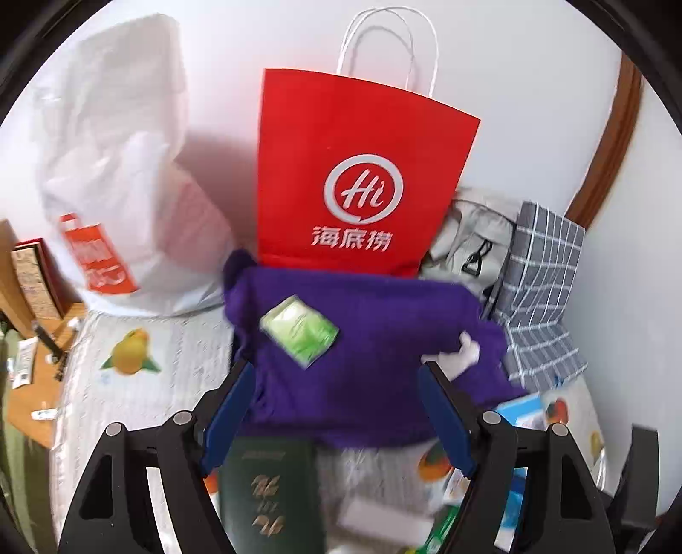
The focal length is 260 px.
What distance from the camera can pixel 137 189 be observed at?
0.470ft

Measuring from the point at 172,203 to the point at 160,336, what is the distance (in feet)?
0.56

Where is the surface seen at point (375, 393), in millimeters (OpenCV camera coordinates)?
(44, 109, 279)

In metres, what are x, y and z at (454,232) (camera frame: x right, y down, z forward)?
(0.175, -0.095, 0.356)

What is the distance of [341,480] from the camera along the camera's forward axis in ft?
0.70

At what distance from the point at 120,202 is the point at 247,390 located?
176 millimetres

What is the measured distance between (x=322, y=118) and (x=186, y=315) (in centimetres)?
27.4

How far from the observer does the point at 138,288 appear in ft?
0.68

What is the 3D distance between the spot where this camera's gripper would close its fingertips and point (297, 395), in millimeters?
152

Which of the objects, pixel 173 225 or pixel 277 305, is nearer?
pixel 173 225

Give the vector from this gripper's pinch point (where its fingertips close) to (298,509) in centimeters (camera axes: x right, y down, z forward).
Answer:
(-2.8, 12.0, 1.3)

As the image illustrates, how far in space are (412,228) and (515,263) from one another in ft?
0.54

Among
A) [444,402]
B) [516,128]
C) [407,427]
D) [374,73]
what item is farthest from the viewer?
[516,128]

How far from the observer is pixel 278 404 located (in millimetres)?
247

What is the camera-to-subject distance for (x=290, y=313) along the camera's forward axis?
29.5 cm

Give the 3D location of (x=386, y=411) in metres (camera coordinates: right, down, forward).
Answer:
(0.055, 0.126, 0.266)

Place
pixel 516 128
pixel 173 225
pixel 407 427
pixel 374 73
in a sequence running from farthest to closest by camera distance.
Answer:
pixel 516 128, pixel 374 73, pixel 407 427, pixel 173 225

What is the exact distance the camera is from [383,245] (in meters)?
0.32

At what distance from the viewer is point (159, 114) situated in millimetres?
122

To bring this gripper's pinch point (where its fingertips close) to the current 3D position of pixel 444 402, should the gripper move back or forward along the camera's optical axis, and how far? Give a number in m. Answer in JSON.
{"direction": "back", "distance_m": 0.048}

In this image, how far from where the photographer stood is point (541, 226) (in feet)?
0.92

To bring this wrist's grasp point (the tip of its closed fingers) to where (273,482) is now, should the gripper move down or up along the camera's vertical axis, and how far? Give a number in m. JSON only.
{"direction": "down", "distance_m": 0.102}

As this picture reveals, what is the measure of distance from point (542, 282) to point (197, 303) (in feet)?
1.67

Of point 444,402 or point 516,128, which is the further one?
point 516,128

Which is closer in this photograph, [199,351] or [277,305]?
[199,351]

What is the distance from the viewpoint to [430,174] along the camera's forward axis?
0.25 m

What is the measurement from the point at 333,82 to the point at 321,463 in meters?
0.36
